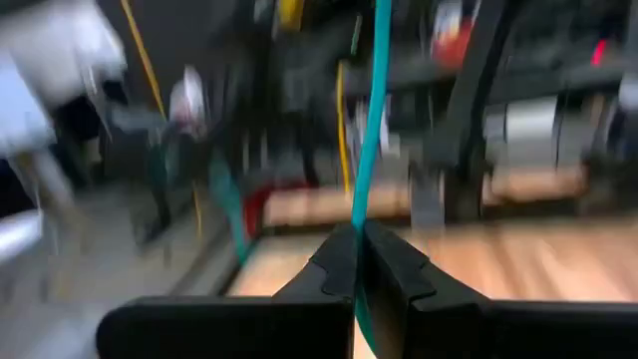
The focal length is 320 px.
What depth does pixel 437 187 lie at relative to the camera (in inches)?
23.89

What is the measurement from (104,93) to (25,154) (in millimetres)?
1139

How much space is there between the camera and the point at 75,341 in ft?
5.64

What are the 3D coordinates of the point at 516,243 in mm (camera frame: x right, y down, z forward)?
(277, 87, 455)

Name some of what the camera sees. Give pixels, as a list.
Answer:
- teal-green cord [371, 130]

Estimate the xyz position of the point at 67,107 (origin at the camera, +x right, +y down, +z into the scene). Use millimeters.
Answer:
(-2988, -887, 3744)

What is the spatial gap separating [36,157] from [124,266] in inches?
103.92

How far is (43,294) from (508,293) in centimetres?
297.4

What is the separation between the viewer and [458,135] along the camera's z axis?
44.9 cm

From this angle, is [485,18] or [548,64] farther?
[548,64]

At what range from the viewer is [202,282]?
1964 mm

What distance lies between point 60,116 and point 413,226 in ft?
15.39

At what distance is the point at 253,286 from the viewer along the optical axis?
1.662 feet

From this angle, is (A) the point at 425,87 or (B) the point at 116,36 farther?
(B) the point at 116,36

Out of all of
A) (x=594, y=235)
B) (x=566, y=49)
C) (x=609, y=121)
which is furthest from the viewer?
(x=609, y=121)

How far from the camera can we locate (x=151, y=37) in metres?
3.22

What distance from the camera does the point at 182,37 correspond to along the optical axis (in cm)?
321.4

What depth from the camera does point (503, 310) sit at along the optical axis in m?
0.03
